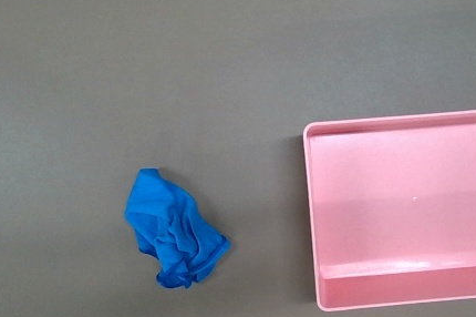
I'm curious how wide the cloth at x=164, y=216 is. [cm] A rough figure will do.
Approximately 11cm.

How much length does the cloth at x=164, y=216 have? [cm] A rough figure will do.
It comes to about 16cm.

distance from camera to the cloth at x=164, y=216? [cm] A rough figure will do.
58cm.

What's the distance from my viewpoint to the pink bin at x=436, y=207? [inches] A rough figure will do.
The pink bin at x=436, y=207 sits about 25in away.

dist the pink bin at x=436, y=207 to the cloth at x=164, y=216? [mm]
Close to 389mm.

